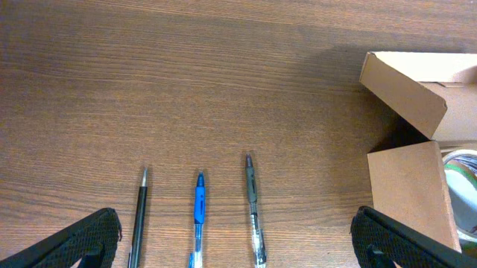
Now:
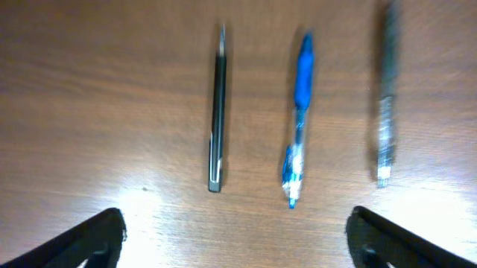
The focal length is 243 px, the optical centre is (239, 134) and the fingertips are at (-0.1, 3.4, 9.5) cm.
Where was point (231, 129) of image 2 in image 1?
[148, 242]
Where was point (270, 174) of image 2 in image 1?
out of view
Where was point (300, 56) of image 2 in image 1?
[196, 188]
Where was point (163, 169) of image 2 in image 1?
out of view
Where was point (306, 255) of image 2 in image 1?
out of view
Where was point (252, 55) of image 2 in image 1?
[165, 187]
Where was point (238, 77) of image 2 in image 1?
[155, 202]
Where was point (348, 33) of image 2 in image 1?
[227, 172]
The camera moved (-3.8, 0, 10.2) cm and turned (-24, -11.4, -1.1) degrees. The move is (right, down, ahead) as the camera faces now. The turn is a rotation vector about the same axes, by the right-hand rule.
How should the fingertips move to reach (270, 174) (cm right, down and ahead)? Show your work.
Match in image 1: out of view, so can't triangulate
Depth by eye: about 21.3 cm
Right of the camera = (x - centre x) * depth / focal length = (270 - 239) * 21.3 / 243 = 2.7 cm
Down from the camera = (y - centre y) * depth / focal length = (174 - 134) * 21.3 / 243 = 3.5 cm
From the fingertips = (right, down, depth) - fingertips = (2.7, 3.5, 21.3) - (-0.1, 3.4, 9.5) = (2.8, 0.1, 11.8) cm
Would closing now pinch that exact spot? no
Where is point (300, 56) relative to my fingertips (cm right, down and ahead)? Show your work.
Match in image 1: (196, 188)
Lens distortion: small
With the camera's turn undone = (196, 188) rotated by (24, 11.4, 1.1) degrees = (246, 84)
Parallax in x = 246 - 300 = -54 px
Pixels from centre = 246 - 239 = 7 px
Depth = (focal length * move right - pixels from centre * move ahead) / parallax = (243 * (-3.8) - 7 * 10.2) / (-54) = (-923.4 - 71.4) / (-54) = -994.8 / (-54) = 18.4 cm
Right of the camera = (x - centre x) * depth / focal length = (300 - 239) * 18.4 / 243 = 4.6 cm
Down from the camera = (y - centre y) * depth / focal length = (56 - 134) * 18.4 / 243 = -5.9 cm
From the fingertips = (right, down, depth) - fingertips = (4.6, -5.9, 18.4) - (-0.1, 3.4, 9.5) = (4.7, -9.3, 8.9) cm
Would closing now pinch that exact spot? no
